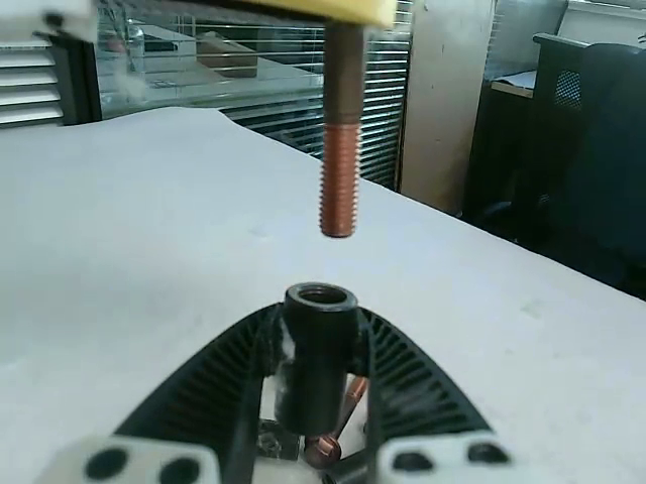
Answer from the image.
Along the depth axis, the spot at pixel 36,277 lies beyond the spot at pixel 582,435 by 6.0 cm.
The front-to-back separation from the spot at pixel 544,462 back to the spot at pixel 359,239 is 19.3 cm.
Depth comparison of the spot at pixel 155,378 and the spot at pixel 345,270: the farther is the spot at pixel 345,270.
The camera is separated from the spot at pixel 453,113 by 163.3 cm.
